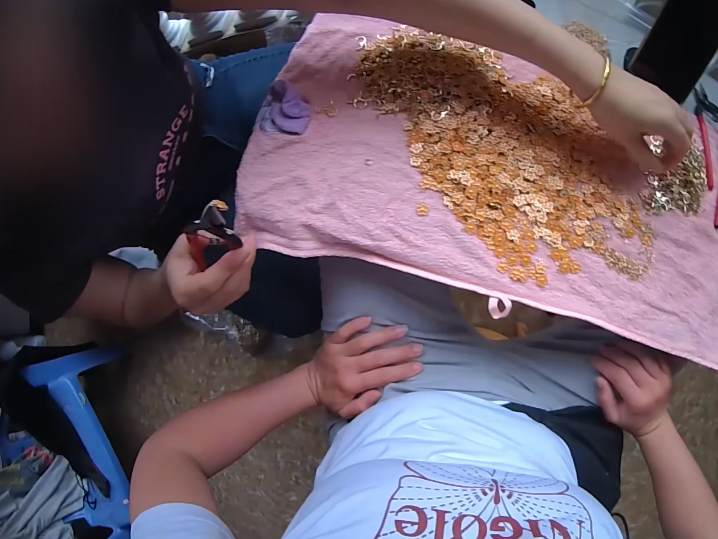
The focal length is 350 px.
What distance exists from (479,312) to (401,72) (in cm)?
60.5

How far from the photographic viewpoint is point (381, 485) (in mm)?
196

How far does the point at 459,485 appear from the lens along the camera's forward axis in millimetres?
194

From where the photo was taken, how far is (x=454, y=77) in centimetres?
27.9

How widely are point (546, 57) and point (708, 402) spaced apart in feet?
3.672

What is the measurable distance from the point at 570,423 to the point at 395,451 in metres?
0.198

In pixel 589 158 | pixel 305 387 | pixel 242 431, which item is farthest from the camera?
pixel 305 387

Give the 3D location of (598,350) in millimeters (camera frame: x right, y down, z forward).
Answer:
(269, 91, 322)

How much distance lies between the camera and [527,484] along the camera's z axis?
0.645 feet

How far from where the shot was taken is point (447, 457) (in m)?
0.251

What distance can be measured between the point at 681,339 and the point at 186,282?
0.472 m

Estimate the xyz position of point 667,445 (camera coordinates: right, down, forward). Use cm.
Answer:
(33.9, 20.0, 24.0)

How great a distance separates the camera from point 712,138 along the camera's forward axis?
0.227 metres

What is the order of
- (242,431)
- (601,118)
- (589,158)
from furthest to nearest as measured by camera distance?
(242,431)
(589,158)
(601,118)

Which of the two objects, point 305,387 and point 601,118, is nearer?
point 601,118

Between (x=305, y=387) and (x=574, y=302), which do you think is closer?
(x=574, y=302)

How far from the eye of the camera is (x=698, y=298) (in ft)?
0.769

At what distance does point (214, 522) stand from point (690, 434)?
46.96 inches

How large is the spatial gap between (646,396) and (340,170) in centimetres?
39.7

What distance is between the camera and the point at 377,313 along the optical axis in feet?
1.247

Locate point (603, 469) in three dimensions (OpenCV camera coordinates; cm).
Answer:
(25.6, 21.9, 26.5)

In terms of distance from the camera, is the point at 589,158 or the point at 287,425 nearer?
the point at 589,158

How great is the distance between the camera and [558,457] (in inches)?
10.06
